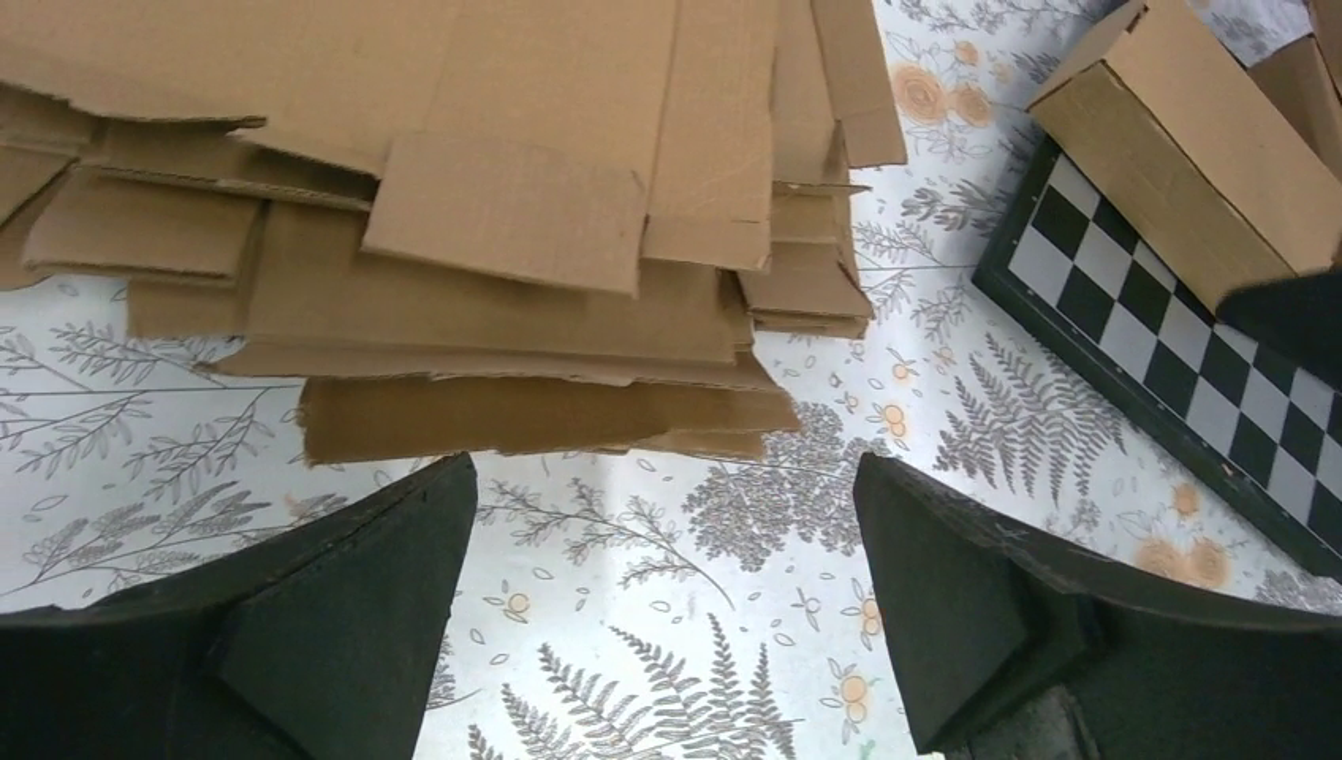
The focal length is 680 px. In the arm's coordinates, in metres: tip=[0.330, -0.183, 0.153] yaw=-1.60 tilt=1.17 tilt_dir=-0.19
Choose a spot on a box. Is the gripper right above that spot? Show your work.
Box: pixel (1157, 114)
Spot straight below the gripper: (548, 519)
Error right in the picture ≈ 0.297 m
Error up in the picture ≈ 0.213 m
Picture right, in the arm's axes = (cos(yaw), sin(yaw)) = (cos(-1.60), sin(-1.60)) = (-0.029, -1.000)
Picture up, in the arm's axes = (-sin(yaw), cos(yaw)) = (1.000, -0.029)
Move = error right · picture right + error up · picture up = 0.297 · (-0.029, -1.000) + 0.213 · (1.000, -0.029) = (0.204, -0.303) m
Goal = tip + move = (0.330, -0.183) + (0.204, -0.303) = (0.534, -0.486) m
Distance to move = √(0.204² + (-0.303)²) = 0.365 m
Lined up (within 0.02 m)? 0.365 ≥ 0.02, so no
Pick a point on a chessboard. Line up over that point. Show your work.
Chessboard: pixel (1241, 415)
Spot straight below the gripper: (548, 519)
Error right in the picture ≈ 0.409 m
Error up in the picture ≈ 0.070 m
Picture right, in the arm's axes = (cos(yaw), sin(yaw)) = (cos(-1.60), sin(-1.60)) = (-0.029, -1.000)
Picture up, in the arm's axes = (-sin(yaw), cos(yaw)) = (1.000, -0.029)
Move = error right · picture right + error up · picture up = 0.409 · (-0.029, -1.000) + 0.070 · (1.000, -0.029) = (0.058, -0.411) m
Goal = tip + move = (0.330, -0.183) + (0.058, -0.411) = (0.388, -0.594) m
Distance to move = √(0.058² + (-0.411)²) = 0.415 m
Lined up before moving (within 0.02 m)? 0.415 ≥ 0.02, so no
